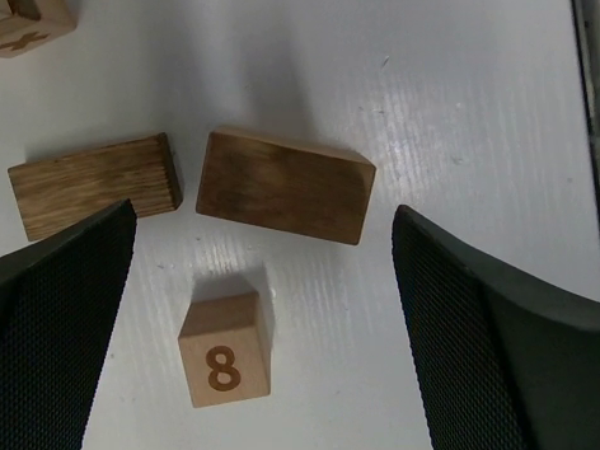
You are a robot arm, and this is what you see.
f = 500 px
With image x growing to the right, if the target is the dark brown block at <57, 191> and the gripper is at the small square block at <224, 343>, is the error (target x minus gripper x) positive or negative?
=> negative
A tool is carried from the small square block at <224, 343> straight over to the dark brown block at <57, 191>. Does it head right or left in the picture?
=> left
